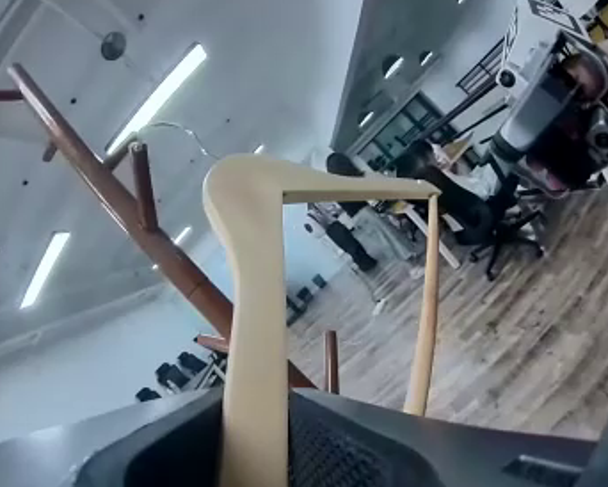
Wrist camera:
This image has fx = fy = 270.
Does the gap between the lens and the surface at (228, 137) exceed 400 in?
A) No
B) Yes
A
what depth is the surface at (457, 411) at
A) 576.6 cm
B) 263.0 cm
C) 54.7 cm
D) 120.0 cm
D
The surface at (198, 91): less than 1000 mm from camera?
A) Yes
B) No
B
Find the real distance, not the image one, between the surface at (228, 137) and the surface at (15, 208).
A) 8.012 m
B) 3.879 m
B
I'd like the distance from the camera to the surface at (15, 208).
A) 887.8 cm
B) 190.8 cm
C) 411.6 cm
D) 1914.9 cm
B
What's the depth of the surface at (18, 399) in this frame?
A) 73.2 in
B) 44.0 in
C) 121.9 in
A
